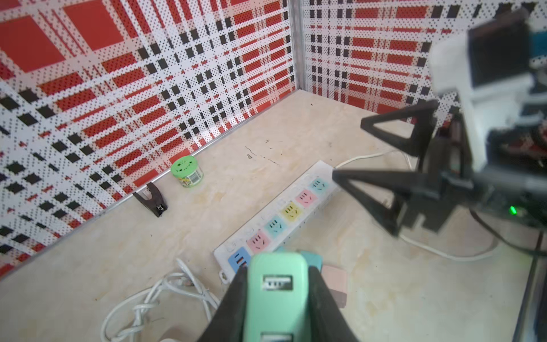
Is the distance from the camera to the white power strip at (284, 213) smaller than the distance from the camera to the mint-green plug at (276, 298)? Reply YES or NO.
NO.

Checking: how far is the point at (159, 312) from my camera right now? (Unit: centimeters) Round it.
That's 33 cm.

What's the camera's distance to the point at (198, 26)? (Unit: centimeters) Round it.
Around 52 cm.

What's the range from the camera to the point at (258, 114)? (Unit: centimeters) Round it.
It's roughly 77 cm from the lens.

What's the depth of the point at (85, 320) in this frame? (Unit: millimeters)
Approximately 342 mm.

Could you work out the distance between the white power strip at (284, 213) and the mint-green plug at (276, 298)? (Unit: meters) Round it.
About 0.31 m.

